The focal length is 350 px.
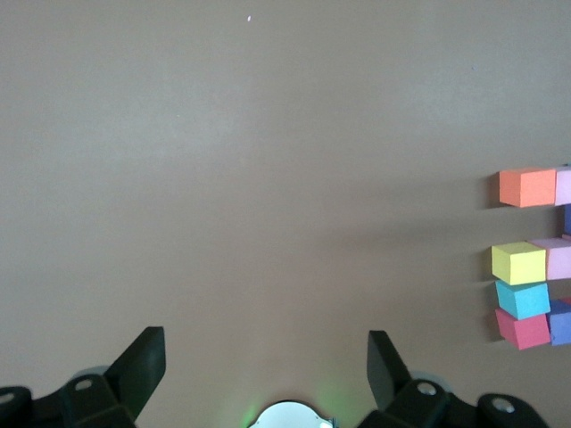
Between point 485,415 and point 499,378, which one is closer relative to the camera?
point 485,415

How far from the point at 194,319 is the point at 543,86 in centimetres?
79.3

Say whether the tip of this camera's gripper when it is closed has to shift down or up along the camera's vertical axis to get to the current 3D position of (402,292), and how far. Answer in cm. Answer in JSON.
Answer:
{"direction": "down", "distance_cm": 8.8}

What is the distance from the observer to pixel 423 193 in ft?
2.14

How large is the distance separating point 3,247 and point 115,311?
0.25m

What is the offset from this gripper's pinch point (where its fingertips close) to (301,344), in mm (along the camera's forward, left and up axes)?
(547, -37, -199)

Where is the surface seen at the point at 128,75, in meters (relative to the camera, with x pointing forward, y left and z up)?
(0.608, 0.282, 0.253)

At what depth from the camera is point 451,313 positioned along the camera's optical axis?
701 mm

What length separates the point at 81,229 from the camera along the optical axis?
661mm

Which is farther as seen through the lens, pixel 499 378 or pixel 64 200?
pixel 499 378

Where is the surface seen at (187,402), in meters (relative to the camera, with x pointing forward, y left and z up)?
(0.737, 0.216, -0.397)

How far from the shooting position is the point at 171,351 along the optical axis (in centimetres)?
71.3

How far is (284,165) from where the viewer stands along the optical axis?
0.64 meters

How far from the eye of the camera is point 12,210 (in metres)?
0.65

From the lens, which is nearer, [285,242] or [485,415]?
[485,415]

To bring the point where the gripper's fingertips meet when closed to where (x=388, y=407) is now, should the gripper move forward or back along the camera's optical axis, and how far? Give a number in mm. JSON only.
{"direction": "back", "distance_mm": 76}

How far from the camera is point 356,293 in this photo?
690 millimetres

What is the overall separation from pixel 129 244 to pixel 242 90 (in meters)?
0.36

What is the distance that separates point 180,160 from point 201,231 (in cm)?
13.7

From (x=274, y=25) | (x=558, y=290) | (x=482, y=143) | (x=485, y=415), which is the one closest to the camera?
(x=485, y=415)

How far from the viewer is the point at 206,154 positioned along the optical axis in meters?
0.64

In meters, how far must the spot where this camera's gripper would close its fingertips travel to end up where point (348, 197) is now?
0.51

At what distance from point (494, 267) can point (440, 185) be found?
0.652 ft

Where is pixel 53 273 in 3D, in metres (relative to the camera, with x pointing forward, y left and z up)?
(0.678, 0.465, -0.110)

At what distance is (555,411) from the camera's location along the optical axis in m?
0.75

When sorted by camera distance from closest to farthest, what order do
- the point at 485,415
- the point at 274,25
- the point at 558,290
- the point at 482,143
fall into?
1. the point at 485,415
2. the point at 274,25
3. the point at 482,143
4. the point at 558,290

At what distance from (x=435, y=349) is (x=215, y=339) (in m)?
0.46
